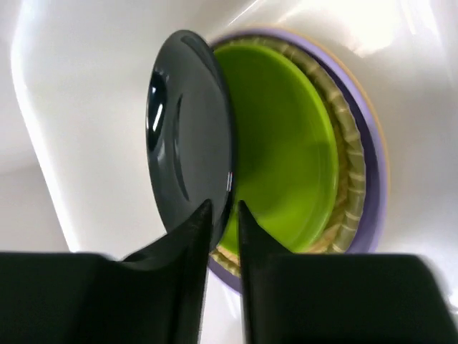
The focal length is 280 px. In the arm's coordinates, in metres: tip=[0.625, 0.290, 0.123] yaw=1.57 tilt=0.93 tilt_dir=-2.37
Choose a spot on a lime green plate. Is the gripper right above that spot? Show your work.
Lime green plate: at (287, 175)
Spot straight below the gripper: (224, 205)
Offset right in the picture ≈ 0.003 m
Offset up in the picture ≈ 0.006 m
Picture right, in the arm's axes = (cos(yaw), sin(yaw)) = (cos(1.57), sin(1.57)) = (0.001, 1.000)
Picture up, in the arm's axes = (-sin(yaw), cos(yaw)) = (-1.000, 0.001)
Move = offset right × picture right + offset up × picture up = 0.003 × (0.001, 1.000) + 0.006 × (-1.000, 0.001) = (-0.006, 0.003) m
Goal = tip + move = (0.625, 0.290) + (-0.006, 0.003) = (0.619, 0.293) m
Distance to move = √((-0.006)² + 0.003²) = 0.007 m
Lined up (within 0.02 m)? 0.007 < 0.02, so yes
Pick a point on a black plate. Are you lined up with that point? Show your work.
Black plate: at (189, 125)
Spot straight below the gripper: (224, 205)
Offset right in the picture ≈ -0.045 m
Offset up in the picture ≈ 0.038 m
Picture right, in the arm's axes = (cos(yaw), sin(yaw)) = (cos(1.57), sin(1.57)) = (0.001, 1.000)
Picture up, in the arm's axes = (-sin(yaw), cos(yaw)) = (-1.000, 0.001)
Move = offset right × picture right + offset up × picture up = -0.045 × (0.001, 1.000) + 0.038 × (-1.000, 0.001) = (-0.038, -0.045) m
Goal = tip + move = (0.625, 0.290) + (-0.038, -0.045) = (0.587, 0.245) m
Distance to move = √((-0.038)² + (-0.045)²) = 0.059 m
Lined up (within 0.02 m)? 0.059 ≥ 0.02, so no
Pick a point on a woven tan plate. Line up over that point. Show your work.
Woven tan plate: at (339, 232)
Spot straight below the gripper: (224, 205)
Offset right in the picture ≈ 0.041 m
Offset up in the picture ≈ -0.022 m
Picture right, in the arm's axes = (cos(yaw), sin(yaw)) = (cos(1.57), sin(1.57)) = (0.001, 1.000)
Picture up, in the arm's axes = (-sin(yaw), cos(yaw)) = (-1.000, 0.001)
Move = offset right × picture right + offset up × picture up = 0.041 × (0.001, 1.000) + (-0.022) × (-1.000, 0.001) = (0.022, 0.041) m
Goal = tip + move = (0.625, 0.290) + (0.022, 0.041) = (0.647, 0.331) m
Distance to move = √(0.022² + 0.041²) = 0.047 m
Lined up before the move (within 0.02 m)? 0.047 ≥ 0.02, so no
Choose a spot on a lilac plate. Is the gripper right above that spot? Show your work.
Lilac plate: at (365, 243)
Spot straight below the gripper: (224, 205)
Offset right in the picture ≈ 0.055 m
Offset up in the picture ≈ -0.026 m
Picture right, in the arm's axes = (cos(yaw), sin(yaw)) = (cos(1.57), sin(1.57)) = (0.001, 1.000)
Picture up, in the arm's axes = (-sin(yaw), cos(yaw)) = (-1.000, 0.001)
Move = offset right × picture right + offset up × picture up = 0.055 × (0.001, 1.000) + (-0.026) × (-1.000, 0.001) = (0.026, 0.055) m
Goal = tip + move = (0.625, 0.290) + (0.026, 0.055) = (0.651, 0.345) m
Distance to move = √(0.026² + 0.055²) = 0.061 m
Lined up (within 0.02 m)? 0.061 ≥ 0.02, so no
